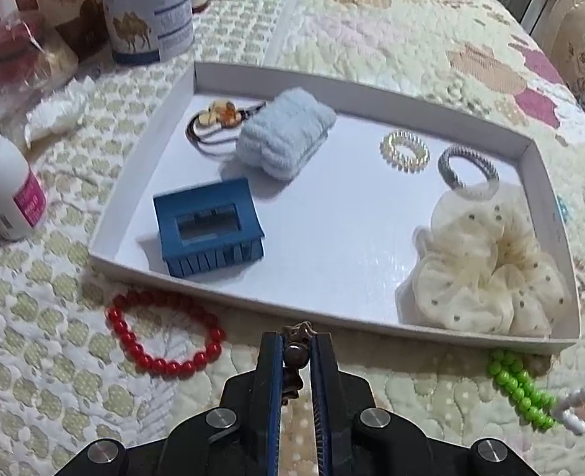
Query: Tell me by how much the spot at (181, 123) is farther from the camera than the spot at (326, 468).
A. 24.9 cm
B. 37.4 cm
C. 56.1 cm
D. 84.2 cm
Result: A
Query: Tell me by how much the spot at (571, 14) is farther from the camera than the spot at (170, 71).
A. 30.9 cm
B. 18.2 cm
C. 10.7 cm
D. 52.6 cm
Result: A
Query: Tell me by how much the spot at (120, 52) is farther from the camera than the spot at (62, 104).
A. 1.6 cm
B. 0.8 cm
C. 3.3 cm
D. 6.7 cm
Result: D
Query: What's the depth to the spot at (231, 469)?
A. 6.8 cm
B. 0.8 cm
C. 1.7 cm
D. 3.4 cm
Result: A
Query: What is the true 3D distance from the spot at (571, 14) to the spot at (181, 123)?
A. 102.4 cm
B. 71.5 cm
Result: A
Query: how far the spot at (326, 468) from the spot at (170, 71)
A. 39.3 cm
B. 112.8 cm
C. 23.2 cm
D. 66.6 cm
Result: A
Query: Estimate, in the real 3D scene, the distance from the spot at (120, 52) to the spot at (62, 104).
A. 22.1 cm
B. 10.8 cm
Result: B
